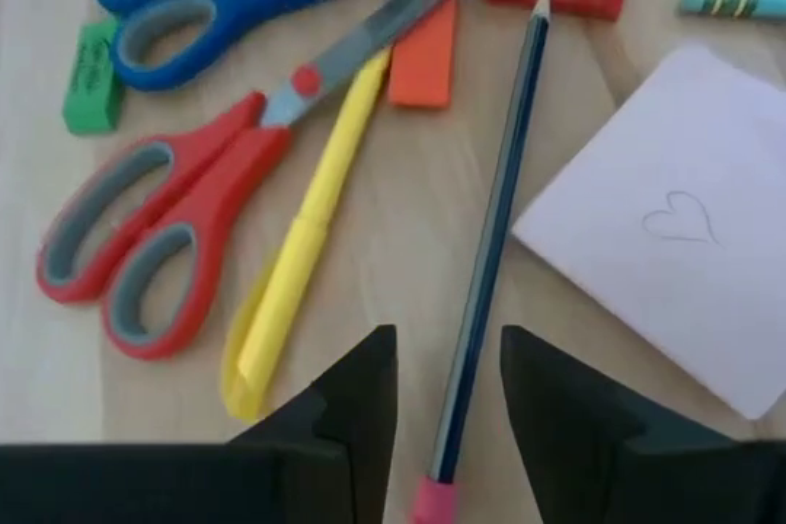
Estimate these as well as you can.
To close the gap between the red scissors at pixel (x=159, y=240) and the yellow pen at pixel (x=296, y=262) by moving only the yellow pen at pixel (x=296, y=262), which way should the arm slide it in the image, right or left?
left
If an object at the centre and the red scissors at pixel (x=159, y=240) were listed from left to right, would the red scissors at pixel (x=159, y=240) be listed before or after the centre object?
before
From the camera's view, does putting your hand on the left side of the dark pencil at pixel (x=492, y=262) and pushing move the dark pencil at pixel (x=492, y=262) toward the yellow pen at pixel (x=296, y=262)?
no
